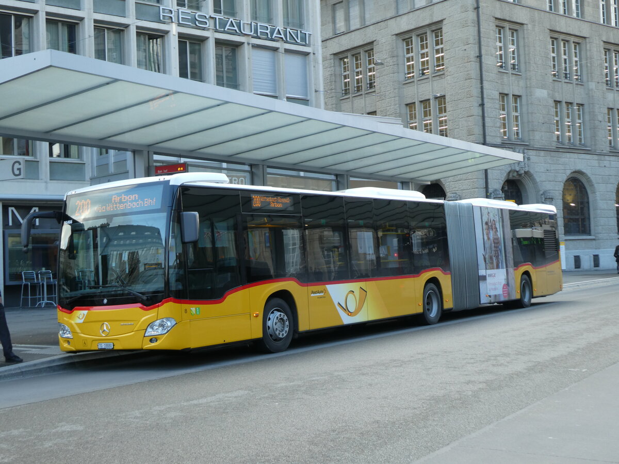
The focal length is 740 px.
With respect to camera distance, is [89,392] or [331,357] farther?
[331,357]

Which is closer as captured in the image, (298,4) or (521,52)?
(298,4)

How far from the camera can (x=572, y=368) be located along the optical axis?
9422mm

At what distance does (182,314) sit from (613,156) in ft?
146

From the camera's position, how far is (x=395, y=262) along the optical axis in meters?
15.9

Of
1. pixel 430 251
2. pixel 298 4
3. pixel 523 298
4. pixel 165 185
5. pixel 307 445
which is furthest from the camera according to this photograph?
pixel 298 4

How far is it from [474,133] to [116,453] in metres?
36.7

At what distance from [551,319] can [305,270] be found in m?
6.32

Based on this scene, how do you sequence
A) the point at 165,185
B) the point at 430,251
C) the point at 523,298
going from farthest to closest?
1. the point at 523,298
2. the point at 430,251
3. the point at 165,185

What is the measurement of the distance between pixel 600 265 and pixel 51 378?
4278cm

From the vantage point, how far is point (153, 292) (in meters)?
10.5

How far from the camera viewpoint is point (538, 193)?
43.2 metres

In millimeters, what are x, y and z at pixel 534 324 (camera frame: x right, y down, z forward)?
(4685, 1920, 15469)

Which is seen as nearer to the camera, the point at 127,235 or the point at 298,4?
the point at 127,235

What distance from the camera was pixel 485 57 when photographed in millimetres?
41156

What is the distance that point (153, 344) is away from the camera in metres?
10.4

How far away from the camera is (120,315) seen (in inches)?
417

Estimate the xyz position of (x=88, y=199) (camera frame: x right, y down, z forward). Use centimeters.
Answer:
(-340, -50, 1142)

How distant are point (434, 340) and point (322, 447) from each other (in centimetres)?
786

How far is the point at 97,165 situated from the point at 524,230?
1485 cm

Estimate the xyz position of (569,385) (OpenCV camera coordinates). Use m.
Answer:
(2.89, 1.71, 8.26)

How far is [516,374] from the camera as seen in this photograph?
29.7 ft

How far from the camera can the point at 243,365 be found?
1097cm
